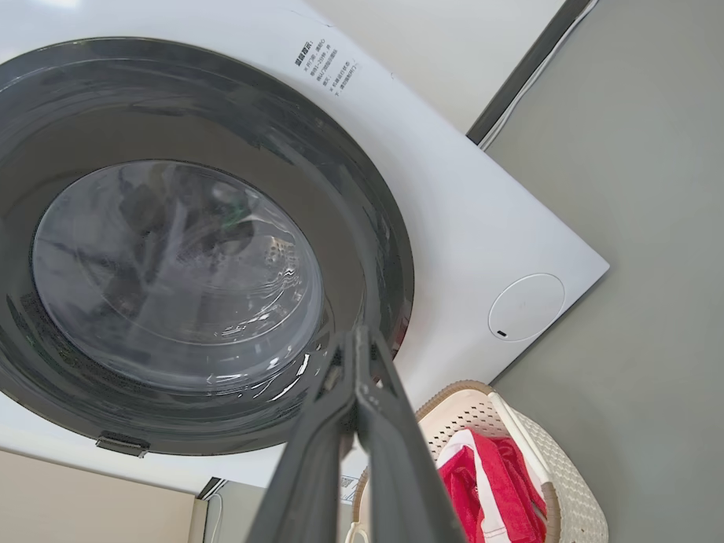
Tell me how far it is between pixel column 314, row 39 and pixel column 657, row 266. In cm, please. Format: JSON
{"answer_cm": 49}
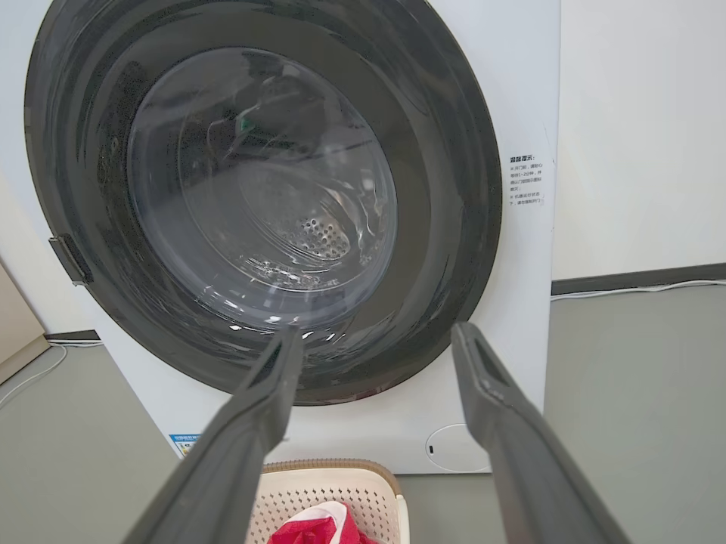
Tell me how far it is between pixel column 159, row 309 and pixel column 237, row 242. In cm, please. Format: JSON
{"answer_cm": 13}
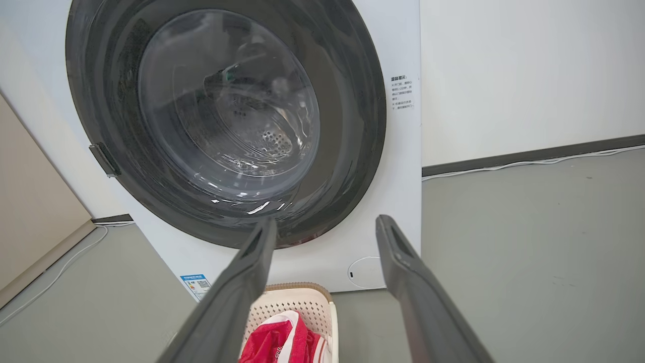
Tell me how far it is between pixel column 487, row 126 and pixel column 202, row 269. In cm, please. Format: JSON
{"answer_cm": 98}
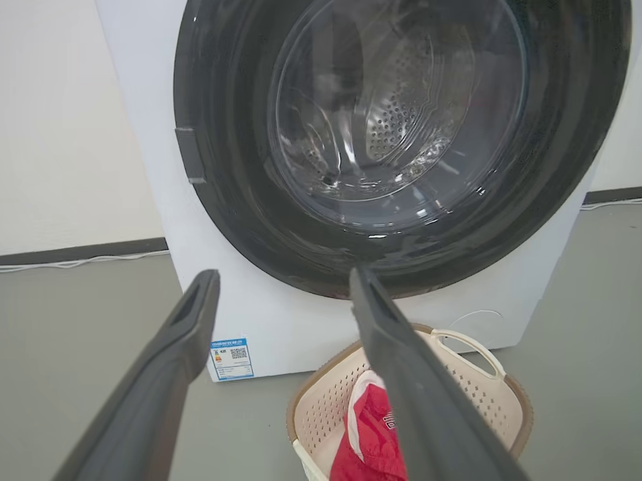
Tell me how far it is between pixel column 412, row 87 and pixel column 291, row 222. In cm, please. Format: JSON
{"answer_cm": 22}
